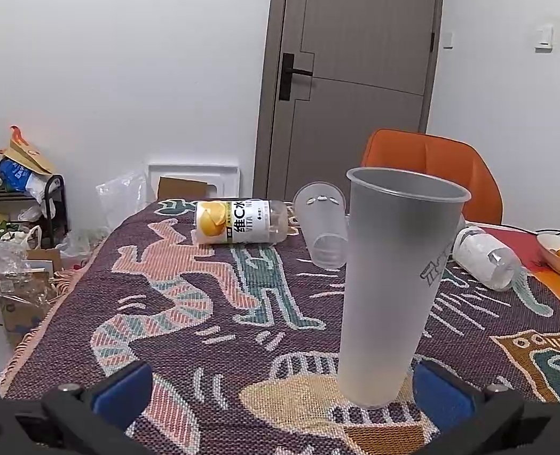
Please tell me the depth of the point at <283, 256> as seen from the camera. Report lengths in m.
The camera is 0.550 m from the point at <283, 256>.
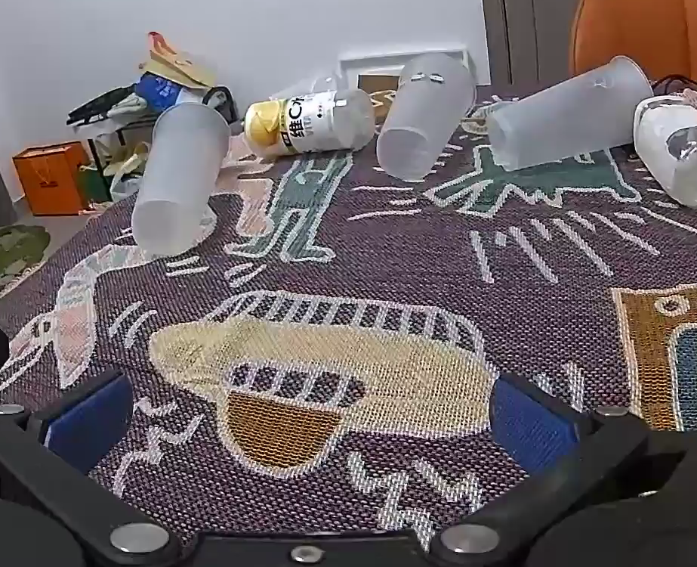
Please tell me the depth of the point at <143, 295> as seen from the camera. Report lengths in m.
The camera is 0.398 m from the point at <143, 295>.
